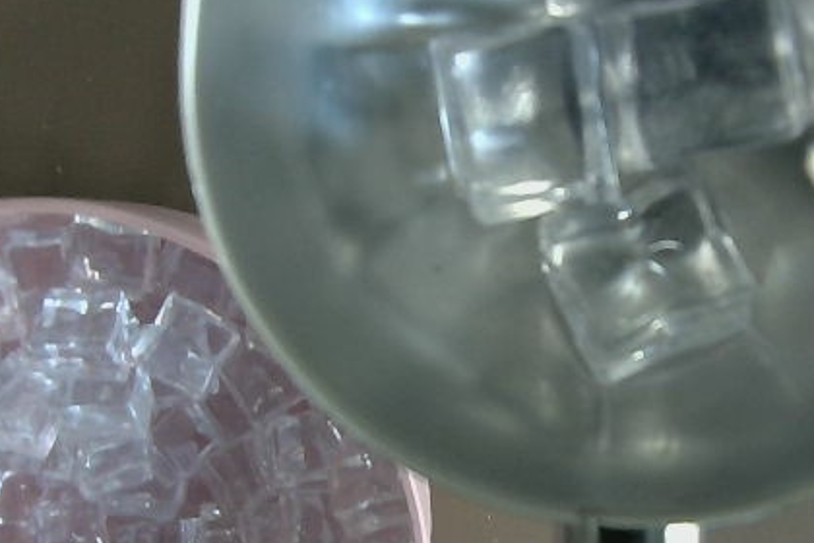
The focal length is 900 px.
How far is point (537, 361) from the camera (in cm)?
10.0
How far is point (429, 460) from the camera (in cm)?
9.4
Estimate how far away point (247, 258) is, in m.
0.100
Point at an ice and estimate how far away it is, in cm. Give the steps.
Pixel: (652, 284)
Endpoints: (559, 307), (731, 241)
Apparent span = sqrt((731 - 559)**2 + (307 - 241)**2) = 184 px
Real span ~ 2.0 cm
Distance from the camera = focal length * real span / apparent span = 900 * 2.0 / 184 = 9.8 cm
